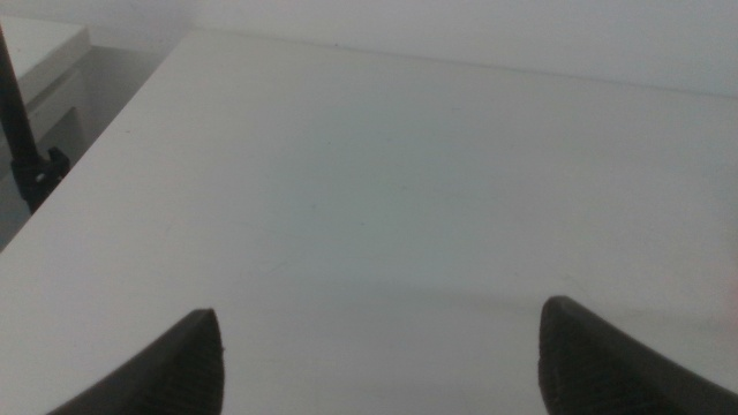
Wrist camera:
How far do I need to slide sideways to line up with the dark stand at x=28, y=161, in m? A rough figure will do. 0.27 left
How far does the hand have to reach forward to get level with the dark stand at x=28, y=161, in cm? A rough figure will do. 31
